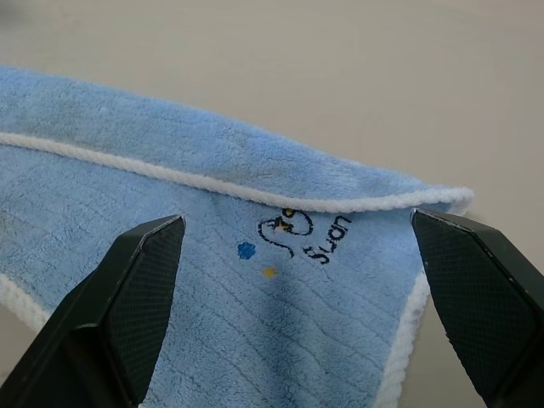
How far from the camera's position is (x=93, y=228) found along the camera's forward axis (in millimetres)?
175

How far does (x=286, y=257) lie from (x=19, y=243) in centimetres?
13.4

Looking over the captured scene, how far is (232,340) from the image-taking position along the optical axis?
0.138m

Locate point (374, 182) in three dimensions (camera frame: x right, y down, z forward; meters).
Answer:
(0.060, -0.012, 0.189)

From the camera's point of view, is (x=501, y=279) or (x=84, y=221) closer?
(x=501, y=279)

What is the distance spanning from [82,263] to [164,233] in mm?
99

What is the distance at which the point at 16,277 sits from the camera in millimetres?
157

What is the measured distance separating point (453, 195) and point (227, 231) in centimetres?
12.1

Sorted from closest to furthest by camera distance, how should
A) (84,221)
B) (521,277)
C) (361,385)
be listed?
1. (521,277)
2. (361,385)
3. (84,221)

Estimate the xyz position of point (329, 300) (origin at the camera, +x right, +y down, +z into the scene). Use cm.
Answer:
(2.8, 4.4, 15.1)

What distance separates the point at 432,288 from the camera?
0.091 metres

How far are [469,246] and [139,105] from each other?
217mm

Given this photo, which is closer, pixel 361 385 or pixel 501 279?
pixel 501 279

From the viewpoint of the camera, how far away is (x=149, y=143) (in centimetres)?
21.1

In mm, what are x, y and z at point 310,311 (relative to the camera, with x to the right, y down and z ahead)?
(19, 47, 147)

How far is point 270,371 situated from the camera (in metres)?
0.132

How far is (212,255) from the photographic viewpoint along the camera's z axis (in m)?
0.165

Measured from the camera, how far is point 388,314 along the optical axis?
0.146m

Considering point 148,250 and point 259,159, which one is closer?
point 148,250

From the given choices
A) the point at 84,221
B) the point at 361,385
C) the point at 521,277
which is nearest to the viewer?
the point at 521,277

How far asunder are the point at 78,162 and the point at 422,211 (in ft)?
0.647

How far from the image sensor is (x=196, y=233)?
0.173 meters

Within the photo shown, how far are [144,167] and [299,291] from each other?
118mm
